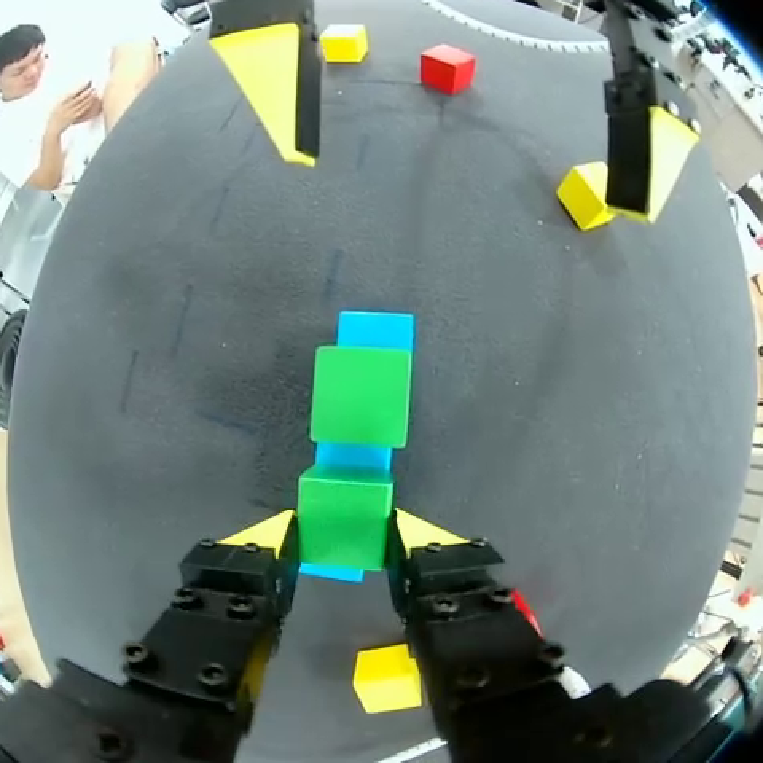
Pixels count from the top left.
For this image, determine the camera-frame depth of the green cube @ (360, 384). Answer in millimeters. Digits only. 108
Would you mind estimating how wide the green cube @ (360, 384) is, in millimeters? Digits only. 31
